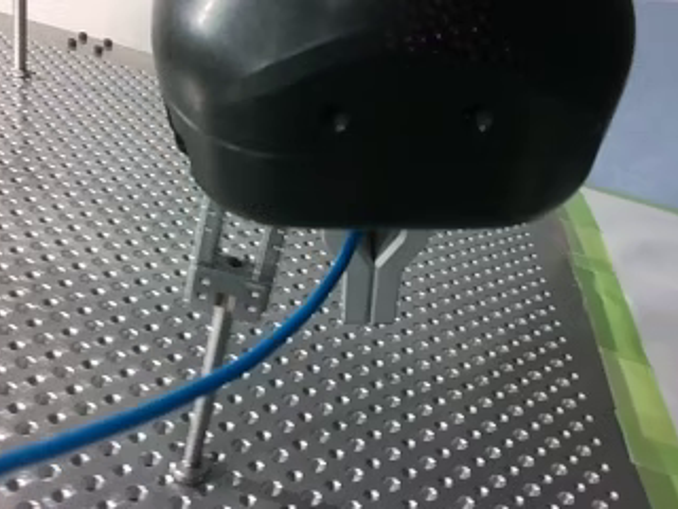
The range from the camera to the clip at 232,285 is 236 millimetres.
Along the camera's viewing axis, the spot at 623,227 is 710 millimetres out.
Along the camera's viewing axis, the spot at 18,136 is 527 millimetres out.
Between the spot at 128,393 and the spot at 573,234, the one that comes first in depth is the spot at 128,393.
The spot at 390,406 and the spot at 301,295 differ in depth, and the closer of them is the spot at 390,406.
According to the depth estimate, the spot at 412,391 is 394 millimetres from the camera.
